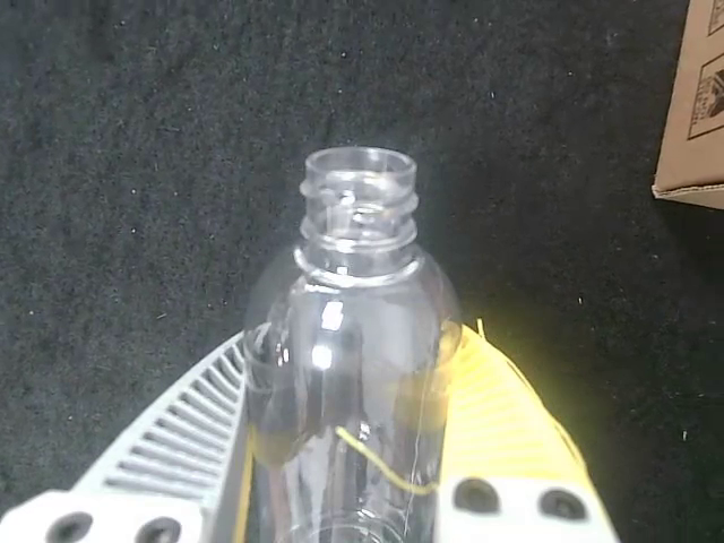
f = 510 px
### Give me the depth of the surface at [540, 129]. Use millimetres. Leave out the unit.
172

### Tell me the distance between the camera and the surface at [235, 306]. Use millimetres. Leave out the unit.
178

### Need depth of the surface at [26, 423] from the camera. Use millimetres. Leave out the unit.
184

